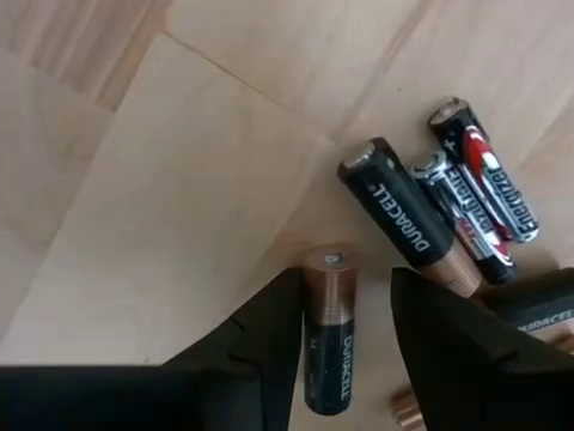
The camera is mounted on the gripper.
For the dark coppery battery near x=328, y=265, what's the left/right correction for the gripper (centimetres)? Leave out the unit. Use signs: + is right. Answer: -0.6
in gripper frame, up/down to the dark coppery battery near x=328, y=265 (centimetres)? Leave out the unit. Positive means down. Answer: -1.2
